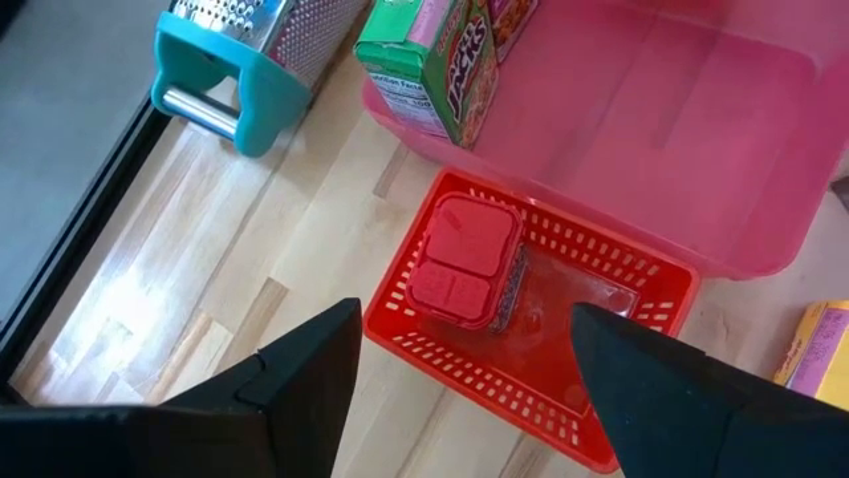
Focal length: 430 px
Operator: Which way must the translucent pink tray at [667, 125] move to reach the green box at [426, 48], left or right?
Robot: Left
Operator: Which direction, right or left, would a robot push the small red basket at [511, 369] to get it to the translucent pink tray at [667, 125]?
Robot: Right
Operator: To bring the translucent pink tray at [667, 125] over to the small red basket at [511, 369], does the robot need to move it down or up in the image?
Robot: Down
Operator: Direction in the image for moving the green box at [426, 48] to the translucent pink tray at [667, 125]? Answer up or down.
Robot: Down
